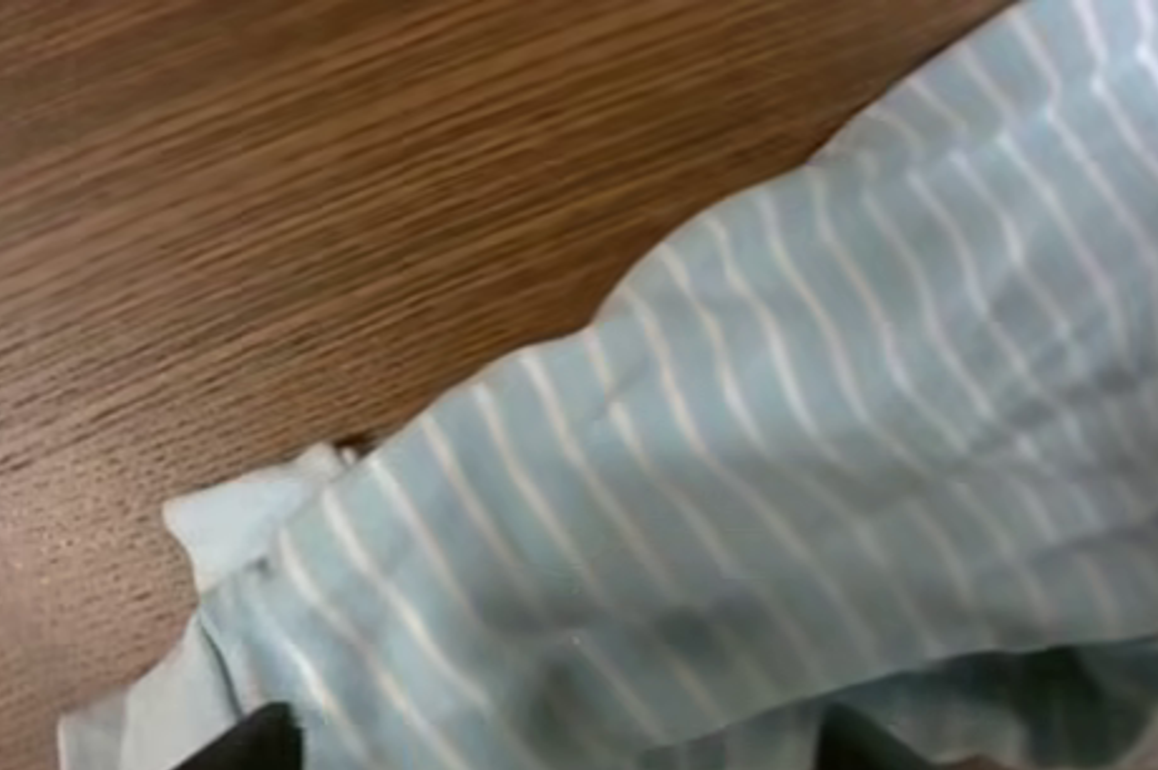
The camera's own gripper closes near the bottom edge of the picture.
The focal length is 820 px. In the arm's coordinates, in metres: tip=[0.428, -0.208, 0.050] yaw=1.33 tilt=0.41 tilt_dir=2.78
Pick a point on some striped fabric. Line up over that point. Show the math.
Striped fabric: pixel (925, 469)
Going straight down, the gripper lands at: (545, 637)
Error right in the image ≈ 0.068 m
Error up in the image ≈ 0.030 m
Image right, in the arm's axes = (cos(yaw), sin(yaw)) = (cos(1.33), sin(1.33)) = (0.238, 0.971)
Image up, in the arm's axes = (-sin(yaw), cos(yaw)) = (-0.971, 0.238)
Move = error right * image right + error up * image up = 0.068 * (0.238, 0.971) + 0.030 * (-0.971, 0.238) = (-0.013, 0.073) m
New position = tip + move = (0.428, -0.208) + (-0.013, 0.073) = (0.415, -0.135) m
Distance to move = sqrt((-0.013)^2 + 0.073^2) = 0.074 m
Lined up before the move (within 0.02 m)? 0.074 >= 0.02, so no
